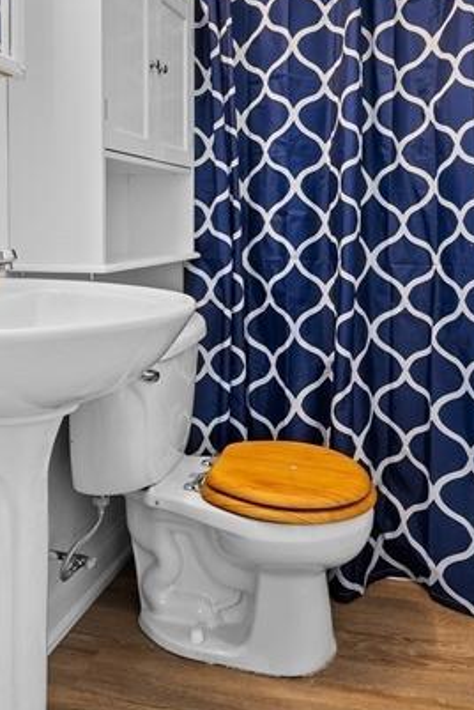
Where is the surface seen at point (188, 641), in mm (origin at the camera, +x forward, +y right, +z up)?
(1762, -111, -658)

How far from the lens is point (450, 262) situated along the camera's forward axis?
181cm

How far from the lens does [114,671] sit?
1710mm

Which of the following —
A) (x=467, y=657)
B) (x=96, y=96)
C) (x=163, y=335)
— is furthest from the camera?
(x=467, y=657)

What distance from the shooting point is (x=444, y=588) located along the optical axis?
1.93m

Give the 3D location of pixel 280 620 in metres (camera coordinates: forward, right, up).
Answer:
(1.67, 0.10, -0.58)

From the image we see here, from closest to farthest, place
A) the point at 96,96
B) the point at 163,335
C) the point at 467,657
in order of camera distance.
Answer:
the point at 163,335 < the point at 96,96 < the point at 467,657

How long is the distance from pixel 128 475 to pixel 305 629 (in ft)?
1.74

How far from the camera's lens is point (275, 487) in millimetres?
1612

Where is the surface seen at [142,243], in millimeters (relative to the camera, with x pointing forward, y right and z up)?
(2070, -292, 350)

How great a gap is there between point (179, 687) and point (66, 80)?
138 cm

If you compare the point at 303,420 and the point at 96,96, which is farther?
the point at 303,420

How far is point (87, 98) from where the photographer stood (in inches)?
57.7

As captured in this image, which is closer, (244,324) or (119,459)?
(119,459)

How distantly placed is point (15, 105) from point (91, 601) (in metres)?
1.30

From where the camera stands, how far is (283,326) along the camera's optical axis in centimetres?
197

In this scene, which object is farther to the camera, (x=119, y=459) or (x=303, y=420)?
(x=303, y=420)

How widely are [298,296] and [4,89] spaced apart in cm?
95

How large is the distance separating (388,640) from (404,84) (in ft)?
4.74

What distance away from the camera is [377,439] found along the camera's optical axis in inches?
77.3

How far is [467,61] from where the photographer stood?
1695mm

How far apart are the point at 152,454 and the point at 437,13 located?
1.39 m

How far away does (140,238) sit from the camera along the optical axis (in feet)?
6.77
